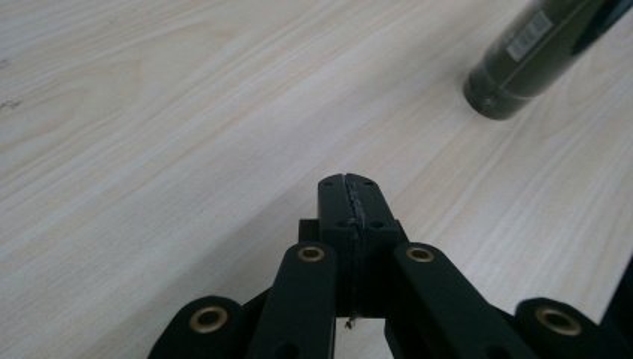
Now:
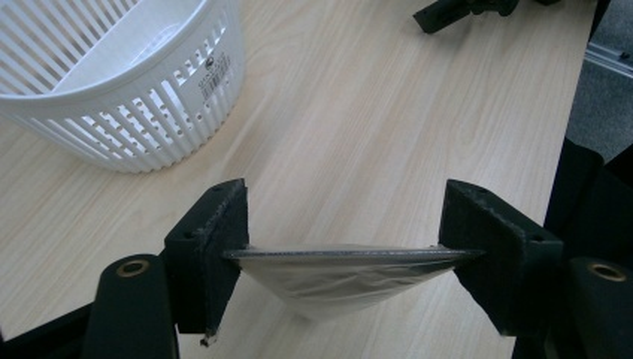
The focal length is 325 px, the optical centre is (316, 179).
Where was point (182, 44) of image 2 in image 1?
out of view
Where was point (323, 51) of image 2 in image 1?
out of view
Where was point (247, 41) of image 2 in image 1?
out of view
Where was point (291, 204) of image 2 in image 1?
[442, 20]
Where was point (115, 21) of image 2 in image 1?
out of view
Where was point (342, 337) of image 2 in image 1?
[475, 134]
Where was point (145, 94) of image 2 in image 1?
out of view
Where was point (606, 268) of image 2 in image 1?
on the gripper
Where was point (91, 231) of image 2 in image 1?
out of view
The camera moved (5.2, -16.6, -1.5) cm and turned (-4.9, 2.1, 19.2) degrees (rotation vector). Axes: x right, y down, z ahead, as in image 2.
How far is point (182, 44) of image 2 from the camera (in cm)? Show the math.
In image 1: out of view, so can't triangulate
Estimated depth ≈ 15.8 cm
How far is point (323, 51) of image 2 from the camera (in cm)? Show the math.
In image 1: out of view, so can't triangulate
Estimated depth ≈ 27.9 cm
